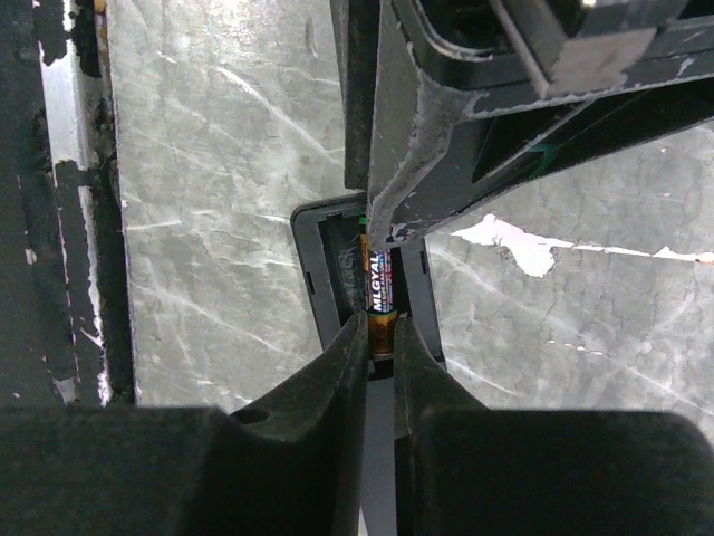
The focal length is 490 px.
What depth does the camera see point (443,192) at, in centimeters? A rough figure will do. Its depth is about 11 cm.
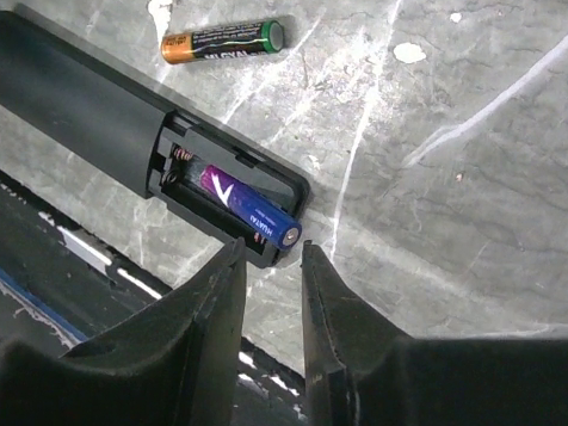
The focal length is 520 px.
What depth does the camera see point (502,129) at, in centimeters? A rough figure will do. Its depth is about 14 cm.
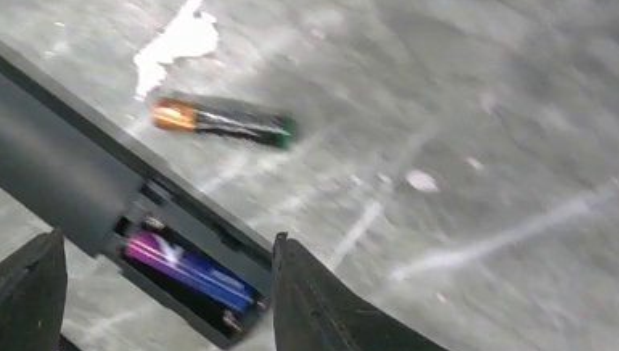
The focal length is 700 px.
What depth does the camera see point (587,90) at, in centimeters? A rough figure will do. Its depth is about 19 cm.
